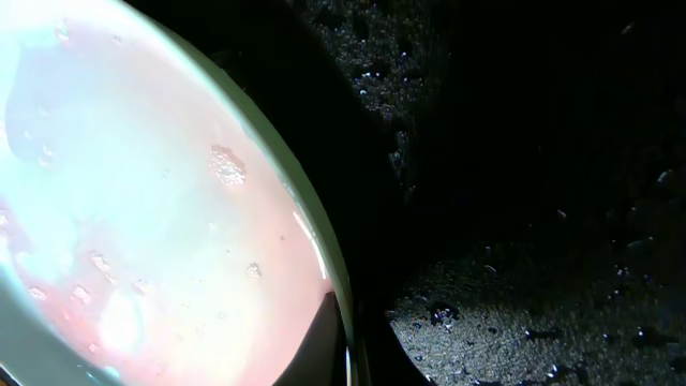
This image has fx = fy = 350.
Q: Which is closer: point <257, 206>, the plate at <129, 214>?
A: Point <257, 206>
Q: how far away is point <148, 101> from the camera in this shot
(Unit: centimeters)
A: About 10 centimeters
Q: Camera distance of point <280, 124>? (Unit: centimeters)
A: About 9 centimeters
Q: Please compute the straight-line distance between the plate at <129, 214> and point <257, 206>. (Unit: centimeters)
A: About 5 centimeters
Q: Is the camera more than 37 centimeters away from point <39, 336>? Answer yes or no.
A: No
